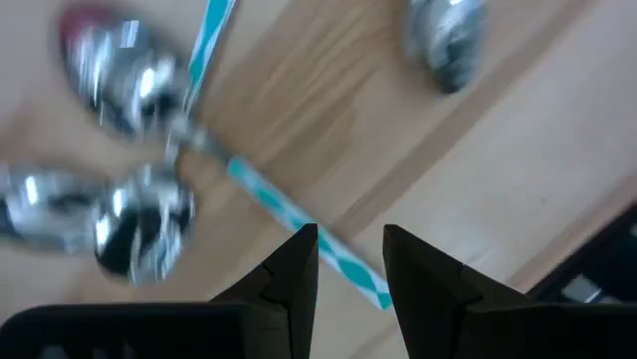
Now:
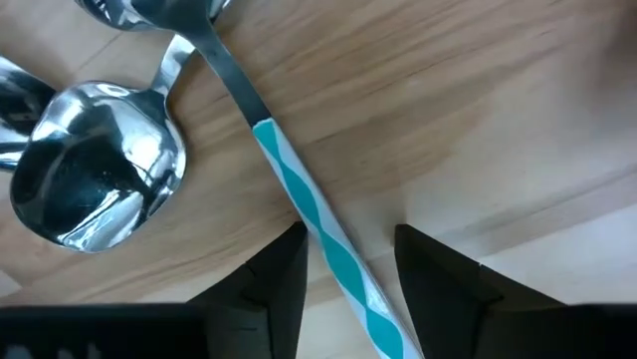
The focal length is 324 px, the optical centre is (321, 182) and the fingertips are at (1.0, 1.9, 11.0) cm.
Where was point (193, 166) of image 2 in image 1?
[200, 207]
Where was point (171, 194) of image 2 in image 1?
[193, 227]
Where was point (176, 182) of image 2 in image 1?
[193, 220]
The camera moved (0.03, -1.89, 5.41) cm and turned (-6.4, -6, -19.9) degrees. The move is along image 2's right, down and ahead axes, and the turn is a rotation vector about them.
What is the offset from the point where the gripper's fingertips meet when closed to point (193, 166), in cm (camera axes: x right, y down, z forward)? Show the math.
Match in image 1: (200, 207)
Lens distortion: small
Without the rotation = (200, 207) rotated by (6.4, 6, 19.9) degrees = (241, 135)
Parallax in x = 241 - 193 = 48 px
Pixels from centre = 241 - 321 = -80 px
Depth = (focal length * move right - pixels from centre * move ahead) / parallax = (324 * 0.03 - (-80) * 5.41) / 48 = (9.72 - (-432.8)) / 48 = 442.52 / 48 = 9.2 cm
Right of the camera = (x - centre x) * depth / focal length = (193 - 321) * 9.2 / 324 = -3.6 cm
Down from the camera = (y - centre y) * depth / focal length = (166 - 182) * 9.2 / 324 = -0.5 cm
From the fingertips = (right, down, depth) - fingertips = (-3.6, -0.5, 9.2) - (1.0, 1.9, 11.0) = (-4.6, -2.4, -1.8) cm
Between the fingers? no
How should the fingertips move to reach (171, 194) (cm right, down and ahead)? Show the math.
Match in image 1: (193, 227)
Lens distortion: small
Without the rotation = (193, 227) rotated by (6.4, 6, 19.9) degrees = (229, 152)
Parallax in x = 229 - 171 = 58 px
Pixels from centre = 229 - 321 = -92 px
Depth = (focal length * move right - pixels from centre * move ahead) / parallax = (324 * 0.03 - (-92) * 5.41) / 58 = (9.72 - (-497.72)) / 58 = 507.44 / 58 = 8.7 cm
Right of the camera = (x - centre x) * depth / focal length = (171 - 321) * 8.7 / 324 = -4.0 cm
Down from the camera = (y - centre y) * depth / focal length = (194 - 182) * 8.7 / 324 = 0.3 cm
From the fingertips = (right, down, depth) - fingertips = (-4.0, 0.3, 8.7) - (1.0, 1.9, 11.0) = (-5.0, -1.6, -2.3) cm
Between the fingers? no
